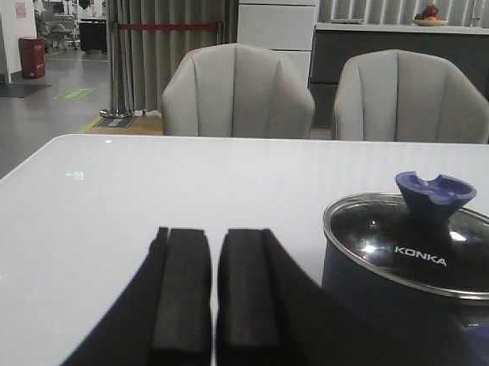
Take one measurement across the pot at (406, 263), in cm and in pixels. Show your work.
Physical size ≈ 13.6 cm
Edges: (405, 172), (405, 342)
Apparent size = 342 - 172 = 170 px
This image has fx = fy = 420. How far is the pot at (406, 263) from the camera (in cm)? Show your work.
Depth = focal length · physical size / apparent size = 420 · 13.6 / 170 = 33.6 cm
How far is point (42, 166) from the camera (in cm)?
73.3
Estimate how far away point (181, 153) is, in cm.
81.8
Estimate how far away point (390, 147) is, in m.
0.896
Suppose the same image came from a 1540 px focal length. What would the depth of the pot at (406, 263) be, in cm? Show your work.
Depth = focal length · physical size / apparent size = 1540 · 13.6 / 170 = 123.2 cm
